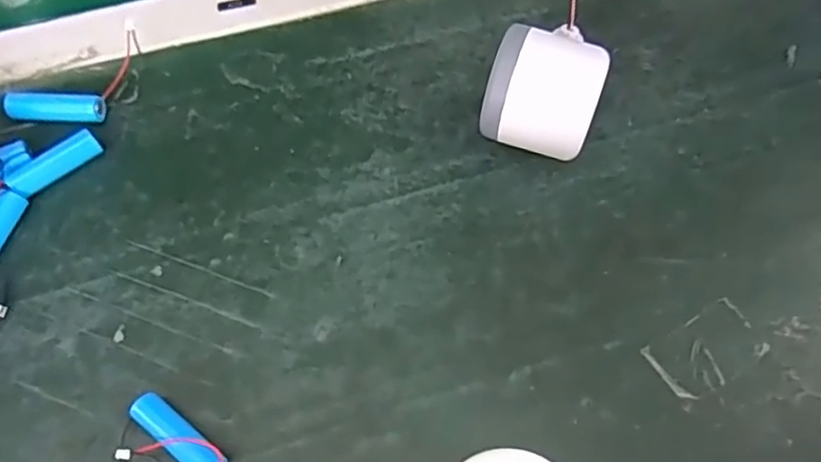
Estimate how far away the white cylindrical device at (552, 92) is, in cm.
34.1
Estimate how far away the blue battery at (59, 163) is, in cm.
34.8
